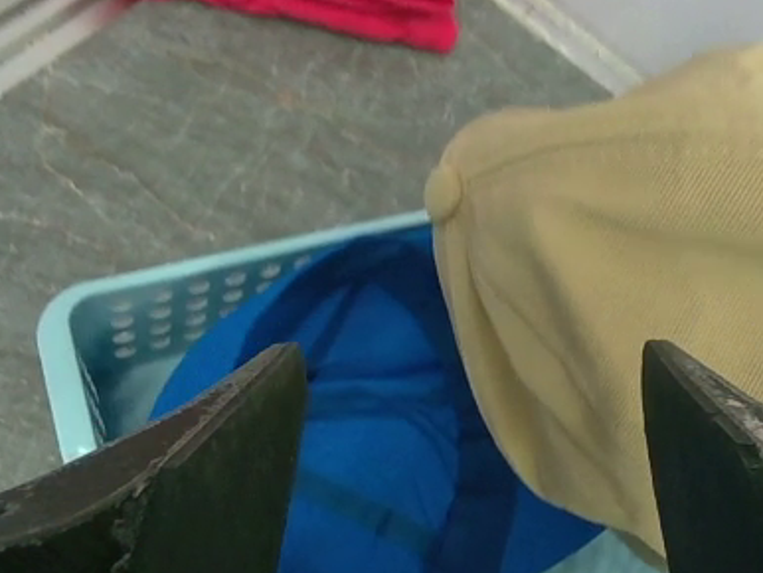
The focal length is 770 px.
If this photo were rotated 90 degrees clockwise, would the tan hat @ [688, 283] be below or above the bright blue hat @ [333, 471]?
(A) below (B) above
(A)
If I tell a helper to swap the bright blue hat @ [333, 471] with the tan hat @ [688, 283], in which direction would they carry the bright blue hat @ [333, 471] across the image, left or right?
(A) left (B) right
(B)
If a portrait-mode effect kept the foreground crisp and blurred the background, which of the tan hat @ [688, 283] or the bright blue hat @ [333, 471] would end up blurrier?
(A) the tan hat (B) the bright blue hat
(B)
